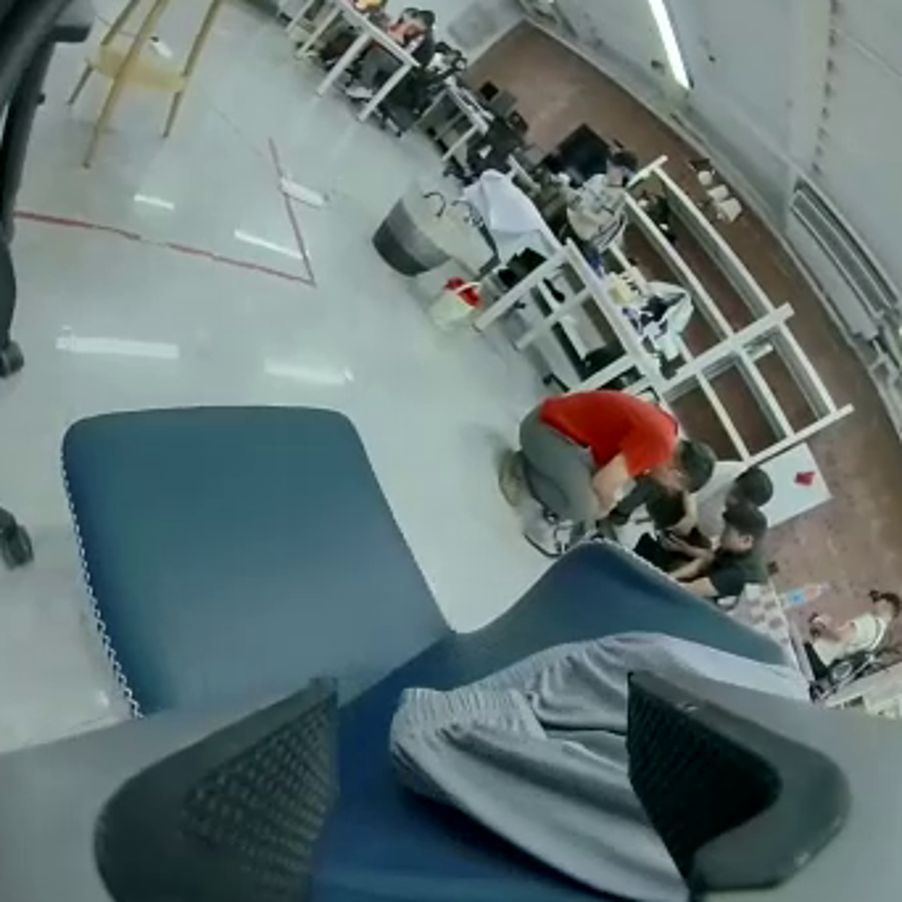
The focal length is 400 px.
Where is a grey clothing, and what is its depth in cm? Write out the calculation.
Pixel: (560, 468)
Endpoints: (555, 429), (562, 519)
Span in pixels = √((562 - 555)² + (519 - 429)²) = 90 px
Physical span ≈ 38.7 cm
Distance = focal length · physical span / span in pixels = 400 · 38.7 / 90 = 172.0 cm
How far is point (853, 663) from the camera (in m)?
2.17
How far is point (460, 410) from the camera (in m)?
1.87
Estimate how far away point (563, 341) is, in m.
4.36
